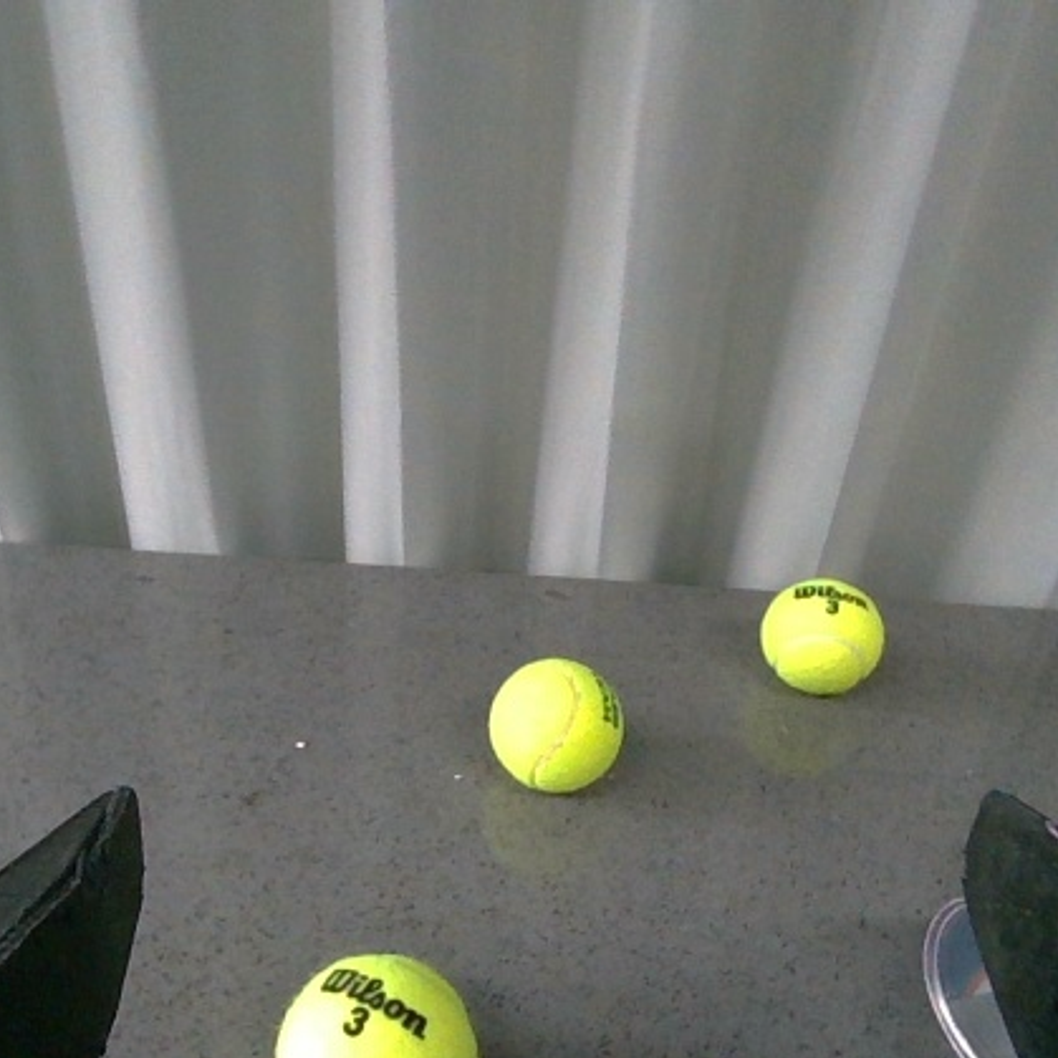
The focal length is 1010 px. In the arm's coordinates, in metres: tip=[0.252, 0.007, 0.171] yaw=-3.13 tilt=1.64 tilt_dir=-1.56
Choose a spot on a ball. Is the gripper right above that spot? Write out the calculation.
Ball: at (380, 1046)
Going straight down, the gripper lands: below the picture
Offset right in the picture ≈ -0.027 m
Offset up in the picture ≈ 0.143 m
Picture right, in the arm's axes = (cos(yaw), sin(yaw)) = (cos(-3.13), sin(-3.13)) = (-1.000, -0.012)
Picture up, in the arm's axes = (-sin(yaw), cos(yaw)) = (0.012, -1.000)
Move = offset right * picture right + offset up * picture up = -0.027 * (-1.000, -0.012) + 0.143 * (0.012, -1.000) = (0.029, -0.143) m
New position = tip + move = (0.252, 0.007) + (0.029, -0.143) = (0.281, -0.136) m
Length of the move = sqrt(0.029^2 + (-0.143)^2) = 0.146 m
Lined up (within 0.02 m)? 0.146 >= 0.02, so no
